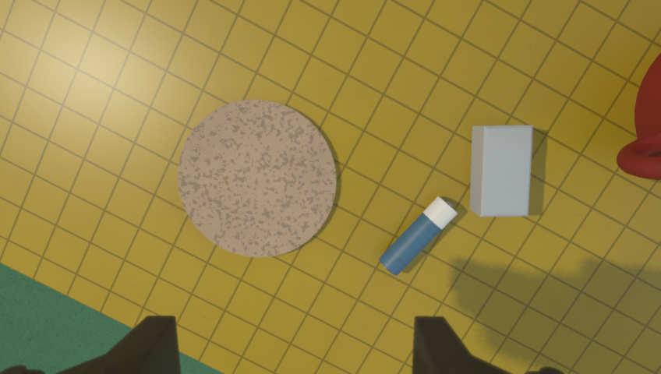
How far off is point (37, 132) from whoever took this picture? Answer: 23.7 cm
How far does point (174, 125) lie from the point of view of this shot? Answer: 23.4 cm
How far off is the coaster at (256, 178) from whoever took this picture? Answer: 23.3 cm
